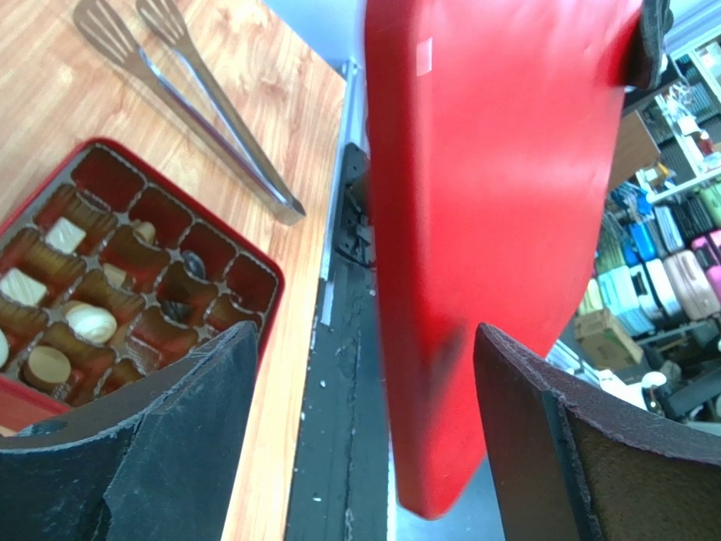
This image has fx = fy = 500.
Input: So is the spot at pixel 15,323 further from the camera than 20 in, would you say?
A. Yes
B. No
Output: B.
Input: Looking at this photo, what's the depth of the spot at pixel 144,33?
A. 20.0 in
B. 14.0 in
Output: A.
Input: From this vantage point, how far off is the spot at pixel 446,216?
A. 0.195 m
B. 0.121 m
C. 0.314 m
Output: B.
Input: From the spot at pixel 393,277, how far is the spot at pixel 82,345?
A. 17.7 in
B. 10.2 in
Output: B.
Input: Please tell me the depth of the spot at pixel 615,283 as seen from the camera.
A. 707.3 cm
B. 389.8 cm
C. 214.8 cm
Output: B.
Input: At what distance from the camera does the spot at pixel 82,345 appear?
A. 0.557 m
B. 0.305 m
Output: B.
